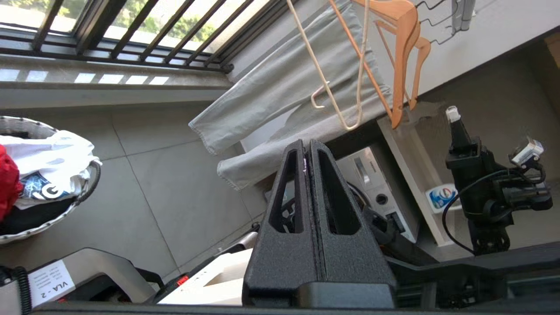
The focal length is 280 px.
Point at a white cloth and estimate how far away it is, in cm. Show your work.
Pixel: (53, 159)
Edges: (46, 138), (61, 199)
Span in pixels = sqrt((61 - 46)^2 + (199 - 138)^2) = 63 px
Real span ≈ 19.9 cm
Depth = focal length * real span / span in pixels = 280 * 19.9 / 63 = 88.4 cm
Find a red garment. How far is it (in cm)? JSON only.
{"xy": [16, 186], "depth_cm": 73.3}
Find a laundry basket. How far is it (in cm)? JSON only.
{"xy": [20, 127], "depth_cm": 87.3}
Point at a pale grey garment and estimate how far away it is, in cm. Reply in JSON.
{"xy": [274, 89], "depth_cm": 106.8}
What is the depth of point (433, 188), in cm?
171.6
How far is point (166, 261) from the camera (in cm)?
142.4
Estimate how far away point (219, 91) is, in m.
1.846
